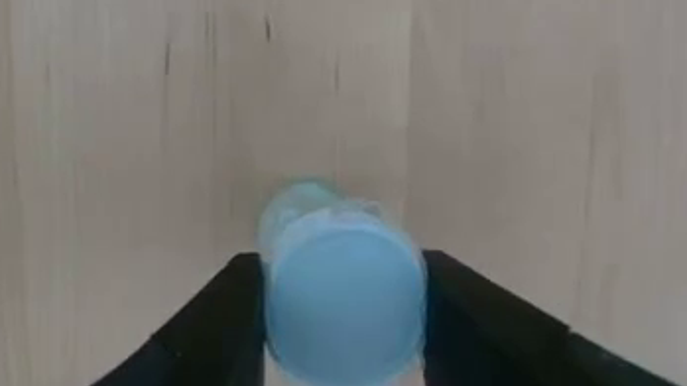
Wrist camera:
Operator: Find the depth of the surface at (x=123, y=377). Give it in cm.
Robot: Maybe 6.4 centimeters.
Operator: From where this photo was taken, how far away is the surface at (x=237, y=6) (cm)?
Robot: Estimated at 15.2 centimeters.
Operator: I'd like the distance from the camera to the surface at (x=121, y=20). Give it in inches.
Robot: It's about 5.9 inches away.
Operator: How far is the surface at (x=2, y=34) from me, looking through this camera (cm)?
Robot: Roughly 14.6 centimeters from the viewpoint.
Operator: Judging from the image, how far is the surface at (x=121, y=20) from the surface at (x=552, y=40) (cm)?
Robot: Straight line: 10.5 centimeters.
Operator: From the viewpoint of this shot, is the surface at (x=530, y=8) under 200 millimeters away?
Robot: Yes.
